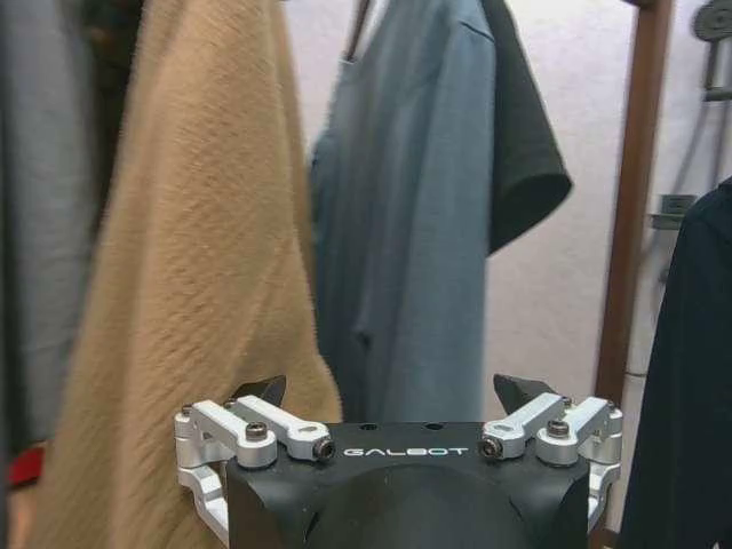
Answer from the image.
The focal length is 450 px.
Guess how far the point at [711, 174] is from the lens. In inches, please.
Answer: Approximately 38.7 inches
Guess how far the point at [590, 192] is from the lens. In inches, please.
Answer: Approximately 41.0 inches
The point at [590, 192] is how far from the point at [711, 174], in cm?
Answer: Approximately 25.0 centimetres
